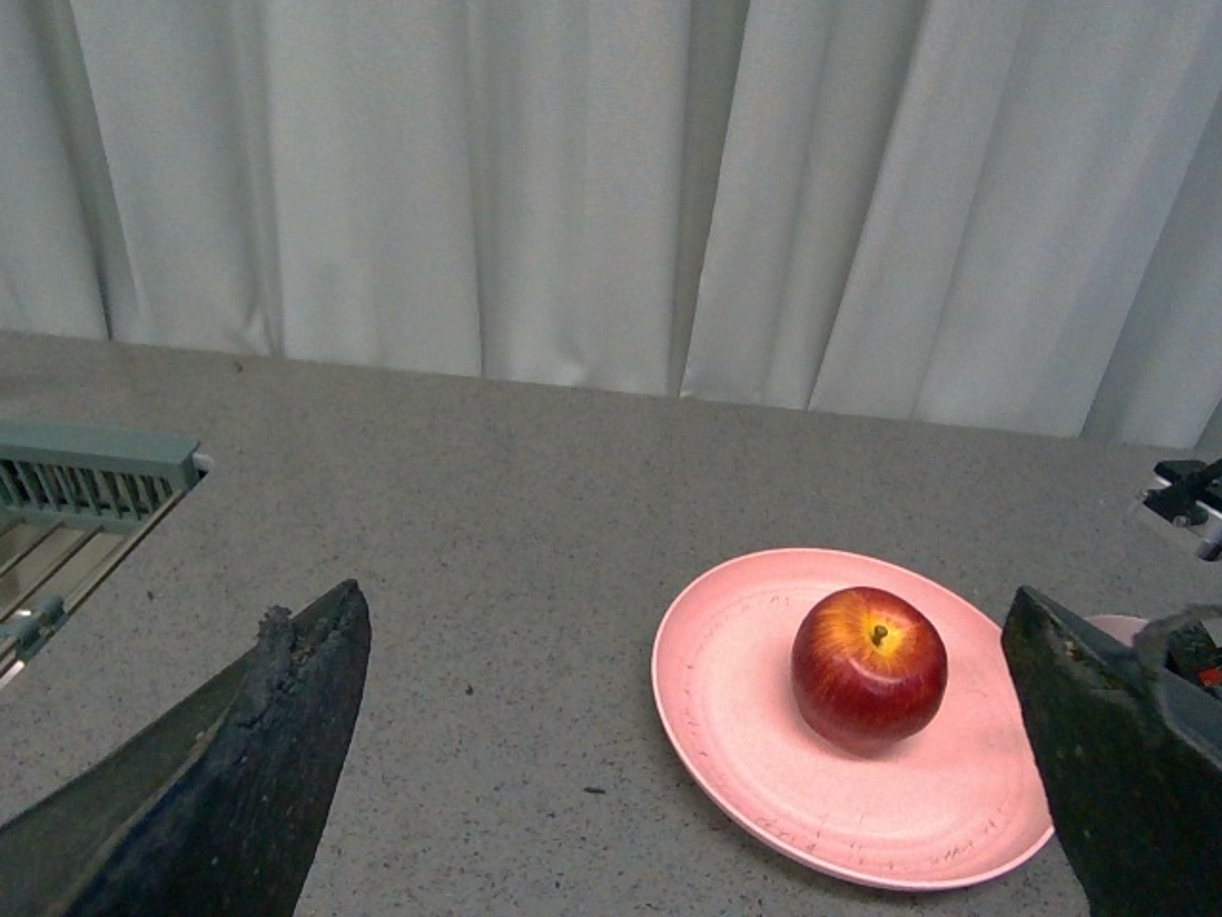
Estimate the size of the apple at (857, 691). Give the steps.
Physical size ≈ 8.4 cm
Endpoints: (832, 742), (903, 600)
Size in pixels = √((903 - 832)² + (742 - 600)²) = 159 px
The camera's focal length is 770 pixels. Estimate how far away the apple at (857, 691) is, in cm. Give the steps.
Depth = focal length · physical size / size in pixels = 770 · 8.4 / 159 = 40.7 cm
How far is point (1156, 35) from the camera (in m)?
0.556
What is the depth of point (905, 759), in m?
0.408
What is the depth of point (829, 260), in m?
0.671
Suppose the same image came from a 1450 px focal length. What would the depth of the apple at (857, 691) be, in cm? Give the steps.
Depth = focal length · physical size / size in pixels = 1450 · 8.4 / 159 = 76.6 cm
